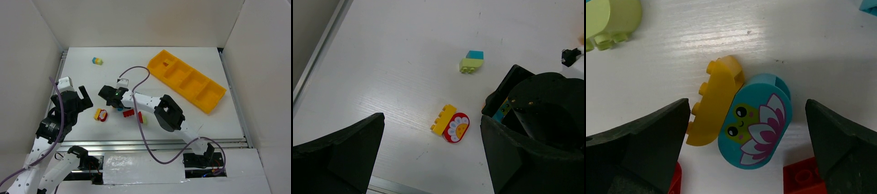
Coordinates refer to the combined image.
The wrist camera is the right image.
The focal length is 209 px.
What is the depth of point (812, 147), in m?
0.165
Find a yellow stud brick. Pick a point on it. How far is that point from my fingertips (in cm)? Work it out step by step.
Where the fingertips would meet: pixel (747, 104), depth ≈ 14.9 cm
Yellow stud brick: pixel (715, 101), depth ≈ 13.3 cm
Ahead = object depth − fingertip depth = 13.3 − 14.9 = -1.6 cm
Right of the fingertips ≈ -2.0 cm
Down from the fingertips ≈ -0.4 cm
Total distance = √(ahead² + right² + down²) = √((-1.6)² + (-2.0)² + (-0.4)²) = 2.6 cm
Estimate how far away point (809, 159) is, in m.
0.166
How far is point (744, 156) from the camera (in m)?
0.137
